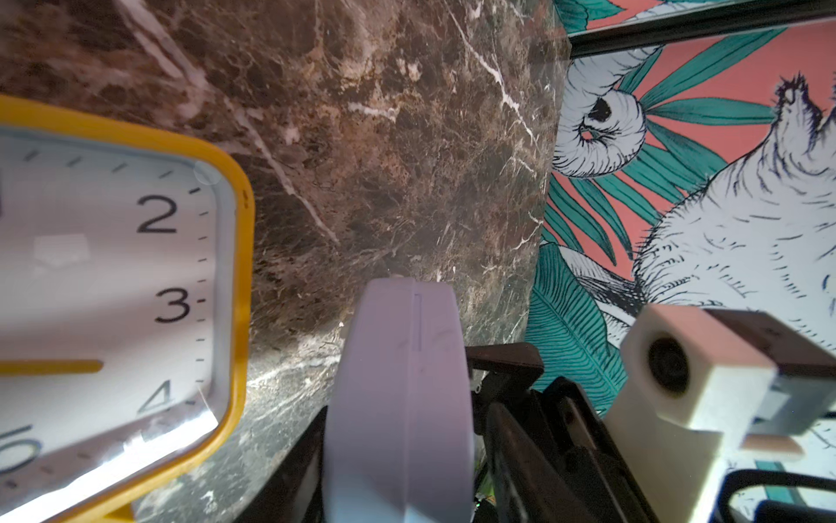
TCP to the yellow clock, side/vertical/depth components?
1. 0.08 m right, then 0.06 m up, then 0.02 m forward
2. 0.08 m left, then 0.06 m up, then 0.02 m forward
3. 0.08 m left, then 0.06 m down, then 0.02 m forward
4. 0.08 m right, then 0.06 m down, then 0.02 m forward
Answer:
2
